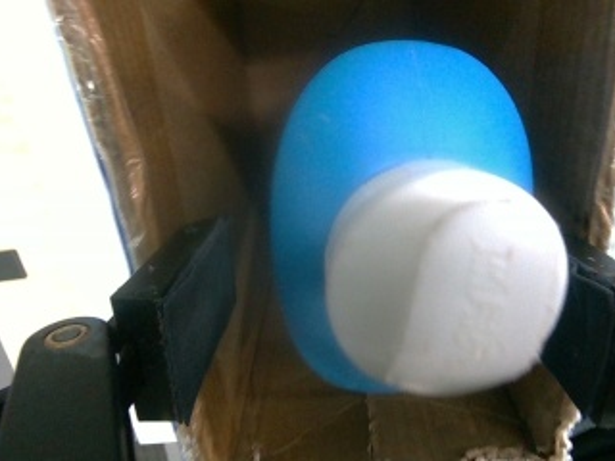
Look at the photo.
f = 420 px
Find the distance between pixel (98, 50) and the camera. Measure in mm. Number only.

75

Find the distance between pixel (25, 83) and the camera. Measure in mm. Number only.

244

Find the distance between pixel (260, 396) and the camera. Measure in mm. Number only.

146

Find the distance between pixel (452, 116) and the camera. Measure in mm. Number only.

76

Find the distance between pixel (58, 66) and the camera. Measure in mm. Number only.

237

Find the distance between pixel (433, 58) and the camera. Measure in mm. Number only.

77

